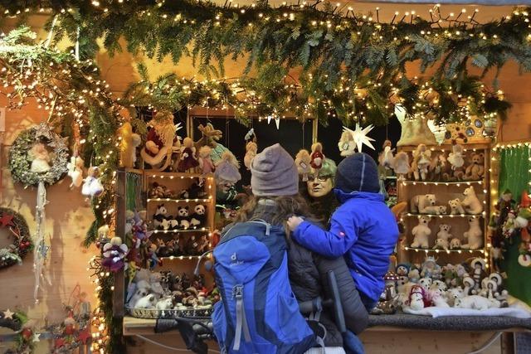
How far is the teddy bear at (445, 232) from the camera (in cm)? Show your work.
Edges: (444, 223), (444, 239)
Physical span ≈ 13.5 cm
Apparent span = 239 - 223 = 16 px
Focal length ≈ 630 px
Distance = focal length · physical span / apparent span = 630 · 13.5 / 16 = 531.6 cm
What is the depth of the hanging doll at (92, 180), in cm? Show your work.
Edges: (92, 166), (92, 197)
Physical span ≈ 21.2 cm
Apparent span = 197 - 166 = 31 px
Distance = focal length · physical span / apparent span = 630 · 21.2 / 31 = 430.8 cm
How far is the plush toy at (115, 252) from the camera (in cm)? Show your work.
Edges: (115, 236), (115, 272)
Physical span ≈ 23.7 cm
Apparent span = 272 - 236 = 36 px
Distance = focal length · physical span / apparent span = 630 · 23.7 / 36 = 414.8 cm
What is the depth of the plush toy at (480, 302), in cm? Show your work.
Edges: (455, 300), (500, 304)
Physical span ≈ 33.3 cm
Apparent span = √((500 - 455)² + (304 - 300)²) = 45 px
Distance = focal length · physical span / apparent span = 630 · 33.3 / 45 = 466.2 cm
